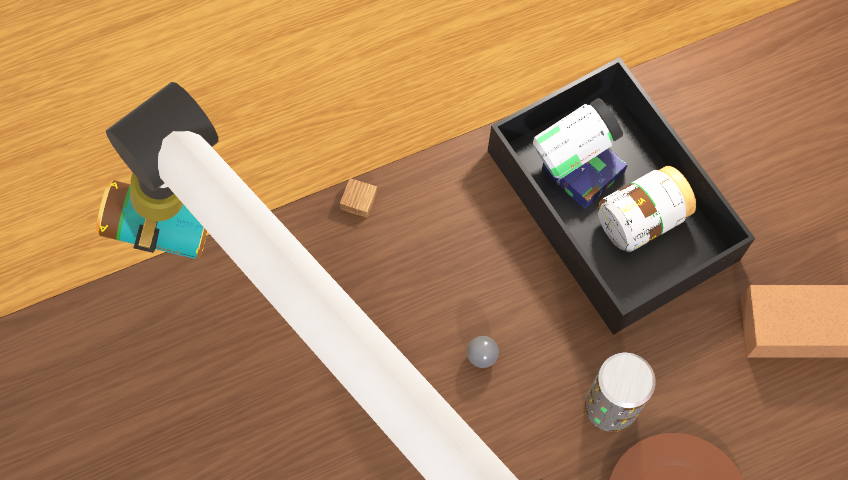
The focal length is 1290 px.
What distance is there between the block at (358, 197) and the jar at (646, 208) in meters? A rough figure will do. 0.4 m.
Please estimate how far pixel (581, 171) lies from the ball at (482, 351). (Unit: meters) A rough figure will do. 0.3 m.
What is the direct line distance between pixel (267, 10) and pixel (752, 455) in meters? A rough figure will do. 1.5 m.
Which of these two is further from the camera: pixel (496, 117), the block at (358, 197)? Pixel (496, 117).
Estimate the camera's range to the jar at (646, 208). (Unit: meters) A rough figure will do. 1.6 m.
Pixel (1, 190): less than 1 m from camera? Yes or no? No.
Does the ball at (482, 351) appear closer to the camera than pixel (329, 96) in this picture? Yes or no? Yes.
